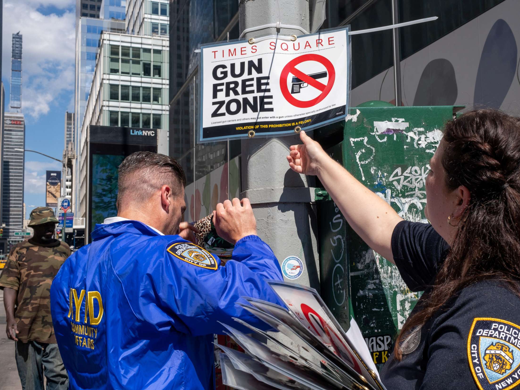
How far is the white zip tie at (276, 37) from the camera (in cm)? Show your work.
Edge pixels: (248, 40), (297, 37)
Actual size ≈ 25.2 cm
Size in pixels = √((297 − 248)² + (40 − 37)²) = 49 px
Focal length ≈ 480 px
Depth = focal length × actual size / size in pixels = 480 × 25.2 / 49 = 246.9 cm
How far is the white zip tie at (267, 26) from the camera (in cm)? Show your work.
Edge pixels: (239, 37), (308, 32)
Actual size ≈ 35.6 cm
Size in pixels = √((308 − 239)² + (37 − 32)²) = 69 px
Depth = focal length × actual size / size in pixels = 480 × 35.6 / 69 = 247.7 cm
